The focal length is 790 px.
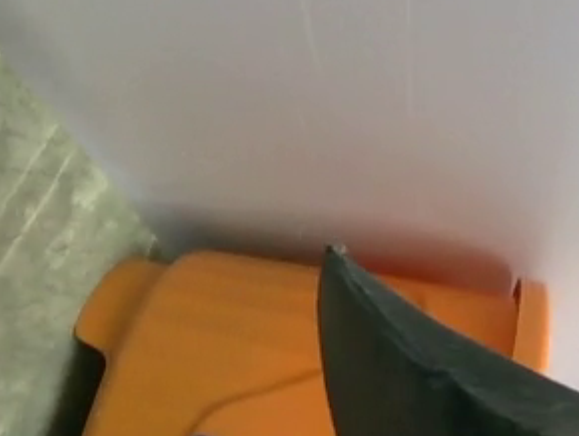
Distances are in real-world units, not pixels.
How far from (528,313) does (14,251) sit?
18.0cm

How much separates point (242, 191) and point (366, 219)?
47mm

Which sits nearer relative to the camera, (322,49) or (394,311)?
(394,311)

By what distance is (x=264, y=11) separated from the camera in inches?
7.65

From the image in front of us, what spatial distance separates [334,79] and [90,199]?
0.418 feet

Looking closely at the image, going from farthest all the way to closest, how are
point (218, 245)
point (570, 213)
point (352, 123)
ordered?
point (218, 245)
point (570, 213)
point (352, 123)

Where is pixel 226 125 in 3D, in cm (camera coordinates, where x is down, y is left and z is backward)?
(-3.0, 2.1, -25.5)

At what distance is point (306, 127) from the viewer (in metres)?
0.247

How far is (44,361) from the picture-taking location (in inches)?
11.48

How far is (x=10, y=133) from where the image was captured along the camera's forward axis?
24.0 cm

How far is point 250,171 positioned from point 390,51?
3.75 inches

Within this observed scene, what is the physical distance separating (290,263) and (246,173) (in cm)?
6.1

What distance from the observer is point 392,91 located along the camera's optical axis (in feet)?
0.712

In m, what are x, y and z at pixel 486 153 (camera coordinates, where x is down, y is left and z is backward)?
(-0.019, -0.056, -0.239)

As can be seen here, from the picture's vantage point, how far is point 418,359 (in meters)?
0.098

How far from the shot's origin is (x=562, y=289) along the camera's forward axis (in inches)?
12.88

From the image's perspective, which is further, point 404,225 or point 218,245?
point 218,245

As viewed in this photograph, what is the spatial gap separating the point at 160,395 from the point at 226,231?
0.257 feet

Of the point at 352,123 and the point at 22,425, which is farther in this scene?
the point at 22,425

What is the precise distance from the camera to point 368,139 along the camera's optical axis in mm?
247

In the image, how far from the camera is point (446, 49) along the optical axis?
194mm

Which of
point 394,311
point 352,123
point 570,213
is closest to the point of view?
point 394,311

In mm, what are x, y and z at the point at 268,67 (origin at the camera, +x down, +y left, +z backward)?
(-42, 6, -218)
